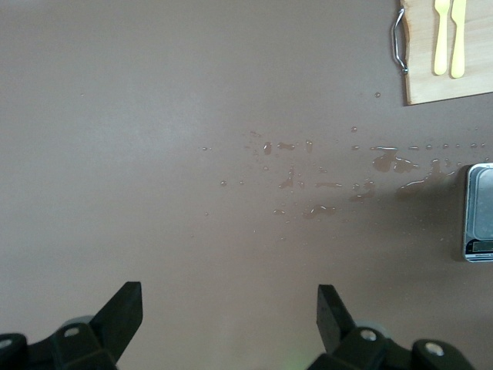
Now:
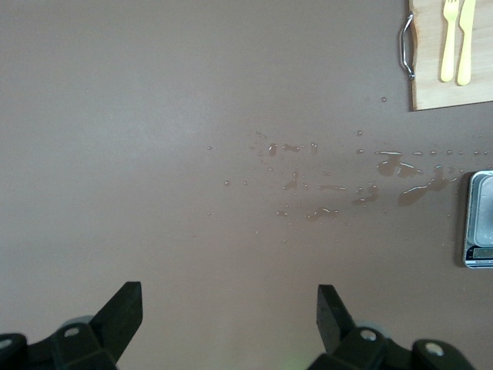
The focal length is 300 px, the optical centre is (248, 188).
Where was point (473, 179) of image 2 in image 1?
[470, 172]
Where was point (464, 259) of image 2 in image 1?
[464, 253]
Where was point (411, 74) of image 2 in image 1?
[404, 68]
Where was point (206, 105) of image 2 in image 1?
[199, 106]
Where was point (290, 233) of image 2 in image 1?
[288, 231]
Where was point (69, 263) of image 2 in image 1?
[70, 266]
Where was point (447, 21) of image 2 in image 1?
[438, 13]
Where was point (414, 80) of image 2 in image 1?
[407, 74]
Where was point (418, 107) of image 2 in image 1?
[412, 101]
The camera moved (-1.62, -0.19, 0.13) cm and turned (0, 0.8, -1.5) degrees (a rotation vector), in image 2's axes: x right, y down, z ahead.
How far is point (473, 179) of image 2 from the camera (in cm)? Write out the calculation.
Same point in image 1: (470, 172)
Lens distortion: small
With the camera's turn undone = (470, 172) rotated by (0, -0.8, 1.5) degrees = (464, 178)
Disparity in x = 464 - 473 = -9 px, too small to triangulate
Depth by eye ≈ 57.9 cm
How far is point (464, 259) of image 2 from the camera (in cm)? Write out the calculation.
Same point in image 1: (464, 253)
Lens distortion: small
With the camera's turn undone = (464, 253) rotated by (0, -0.8, 1.5) degrees = (456, 258)
Disparity in x = 456 - 464 = -8 px, too small to triangulate
Depth by eye ≈ 61.0 cm
